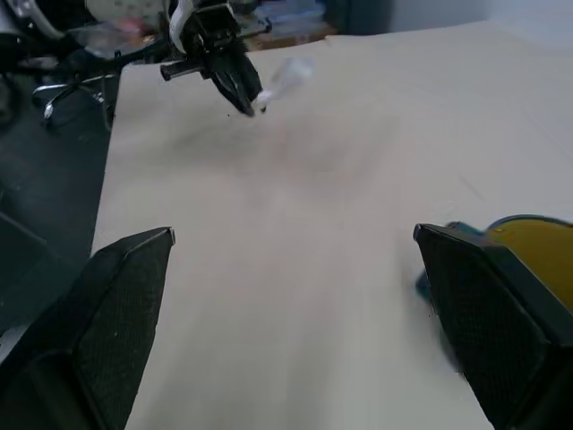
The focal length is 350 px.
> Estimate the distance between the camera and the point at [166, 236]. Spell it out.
ten centimetres
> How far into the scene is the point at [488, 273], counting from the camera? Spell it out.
seven centimetres
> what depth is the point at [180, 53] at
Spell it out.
thirty-three centimetres
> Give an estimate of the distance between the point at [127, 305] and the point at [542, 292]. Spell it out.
eight centimetres
